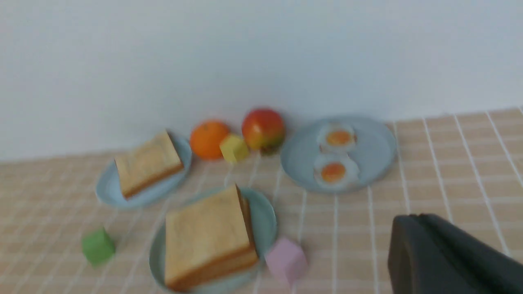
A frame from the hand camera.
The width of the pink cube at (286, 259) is 4.9 centimeters.
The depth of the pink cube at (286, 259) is 43.8 centimeters.
